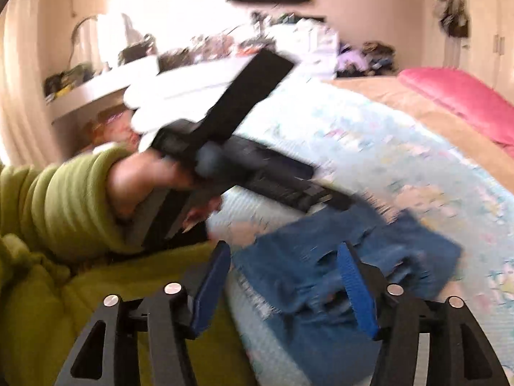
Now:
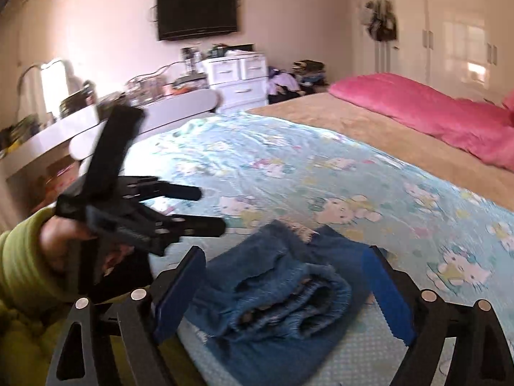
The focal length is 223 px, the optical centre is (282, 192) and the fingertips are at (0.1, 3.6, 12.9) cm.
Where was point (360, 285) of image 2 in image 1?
[441, 277]
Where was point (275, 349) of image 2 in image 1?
[348, 336]
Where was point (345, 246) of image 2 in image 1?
[427, 234]
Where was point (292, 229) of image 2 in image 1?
[374, 207]
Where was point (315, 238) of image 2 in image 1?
[399, 220]
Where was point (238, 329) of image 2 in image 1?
[321, 309]
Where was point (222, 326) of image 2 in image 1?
[295, 302]
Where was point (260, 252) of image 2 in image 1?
[342, 225]
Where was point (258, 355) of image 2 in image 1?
[328, 340]
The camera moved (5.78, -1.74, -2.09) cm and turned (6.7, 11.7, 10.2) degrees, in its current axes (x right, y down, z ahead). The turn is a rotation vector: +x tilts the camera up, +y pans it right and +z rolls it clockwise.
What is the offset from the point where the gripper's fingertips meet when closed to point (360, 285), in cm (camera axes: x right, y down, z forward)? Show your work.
Same point in image 1: (441, 277)
Lens distortion: too large to triangulate
Estimated depth ≈ 25.0 cm
Right of the camera ≈ 9.8 cm
Down from the camera ≈ 11.7 cm
Offset = (right, down, depth) − fingertips = (9.8, 11.7, 25.0) − (0.1, 3.6, 12.9) = (9.7, 8.1, 12.1) cm
Between the fingers? no
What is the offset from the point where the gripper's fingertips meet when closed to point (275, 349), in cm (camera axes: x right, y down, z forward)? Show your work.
Same point in image 1: (348, 336)
Lens distortion: too large to triangulate
Estimated depth ≈ 19.3 cm
Right of the camera ≈ -0.7 cm
Down from the camera ≈ 16.6 cm
Offset = (right, down, depth) − fingertips = (-0.7, 16.6, 19.3) − (0.1, 3.6, 12.9) = (-0.8, 13.0, 6.4) cm
Between the fingers? no
